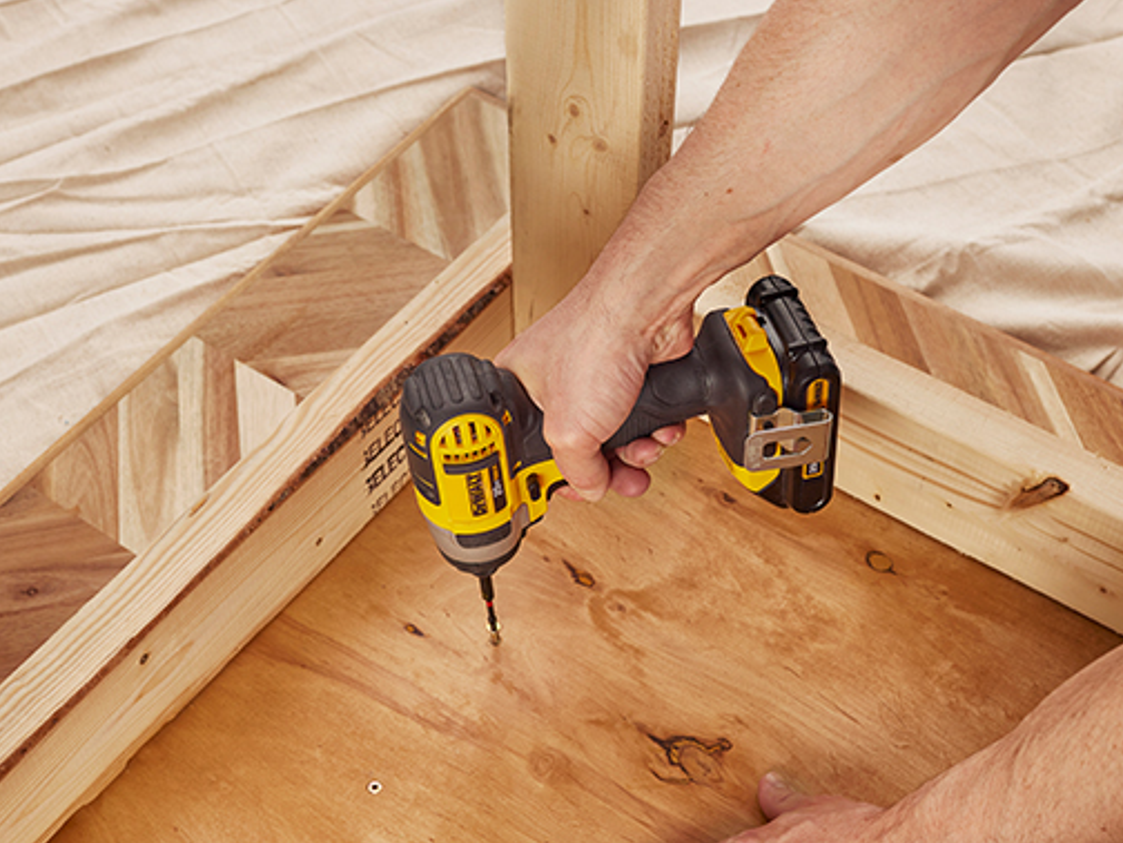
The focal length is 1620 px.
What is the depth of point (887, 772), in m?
0.83
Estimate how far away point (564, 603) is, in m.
0.89
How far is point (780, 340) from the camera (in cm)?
73.7
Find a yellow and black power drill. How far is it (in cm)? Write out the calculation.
Position in the image: (714, 378)
Opposite edges: (415, 476), (838, 378)
Apparent size = √((838 - 415)² + (476 - 378)²) = 434 px
Physical size ≈ 20.0 cm
Depth = focal length · physical size / apparent size = 1620 · 20.0 / 434 = 74.7 cm
